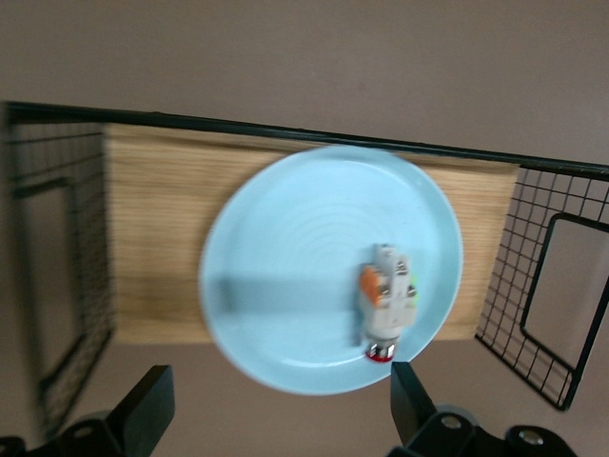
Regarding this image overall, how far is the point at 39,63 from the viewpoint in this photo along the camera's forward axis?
0.334 meters

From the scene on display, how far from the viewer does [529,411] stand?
0.610 meters

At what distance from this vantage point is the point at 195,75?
36.2 cm

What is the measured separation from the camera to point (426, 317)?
30.4 cm

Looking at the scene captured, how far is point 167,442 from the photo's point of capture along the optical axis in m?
0.488

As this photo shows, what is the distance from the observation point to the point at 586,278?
54.2 cm

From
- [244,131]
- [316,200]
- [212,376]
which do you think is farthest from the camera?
[212,376]

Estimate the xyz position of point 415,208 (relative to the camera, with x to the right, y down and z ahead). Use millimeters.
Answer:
(81, -19, 277)

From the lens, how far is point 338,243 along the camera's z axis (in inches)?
10.73

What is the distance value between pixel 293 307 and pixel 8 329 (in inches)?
13.54

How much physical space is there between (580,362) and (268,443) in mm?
403

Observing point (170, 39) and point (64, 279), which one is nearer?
point (170, 39)

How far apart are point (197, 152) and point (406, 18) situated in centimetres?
29.0

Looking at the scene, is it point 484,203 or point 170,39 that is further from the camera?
point 170,39

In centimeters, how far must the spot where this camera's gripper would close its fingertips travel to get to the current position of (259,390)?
36.3

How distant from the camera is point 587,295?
55.2 centimetres

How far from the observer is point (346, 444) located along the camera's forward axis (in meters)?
0.550

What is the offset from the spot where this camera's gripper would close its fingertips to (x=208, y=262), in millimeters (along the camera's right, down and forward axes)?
(-52, -44, 69)

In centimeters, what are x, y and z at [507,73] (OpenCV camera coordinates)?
(23.3, -18.5, 42.5)

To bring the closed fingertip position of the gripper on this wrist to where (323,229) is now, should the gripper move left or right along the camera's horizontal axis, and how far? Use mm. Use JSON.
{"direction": "right", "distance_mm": 21}

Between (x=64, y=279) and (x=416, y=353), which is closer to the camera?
(x=416, y=353)

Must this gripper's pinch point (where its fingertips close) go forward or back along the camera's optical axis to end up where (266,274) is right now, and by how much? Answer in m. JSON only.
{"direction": "forward", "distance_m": 0.102}

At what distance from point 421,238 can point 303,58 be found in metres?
0.224

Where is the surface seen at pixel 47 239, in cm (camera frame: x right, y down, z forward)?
(-27.1, 0.7, 38.1)

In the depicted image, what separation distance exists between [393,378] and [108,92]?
1.187ft

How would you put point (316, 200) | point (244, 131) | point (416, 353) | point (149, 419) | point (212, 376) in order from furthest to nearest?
point (212, 376), point (416, 353), point (316, 200), point (244, 131), point (149, 419)

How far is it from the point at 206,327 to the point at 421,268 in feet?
0.564
